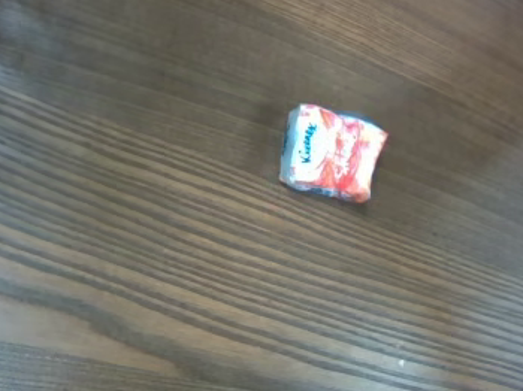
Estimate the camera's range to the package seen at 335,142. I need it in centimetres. approximately 33.4 cm
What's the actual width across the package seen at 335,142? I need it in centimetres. approximately 6.6 cm
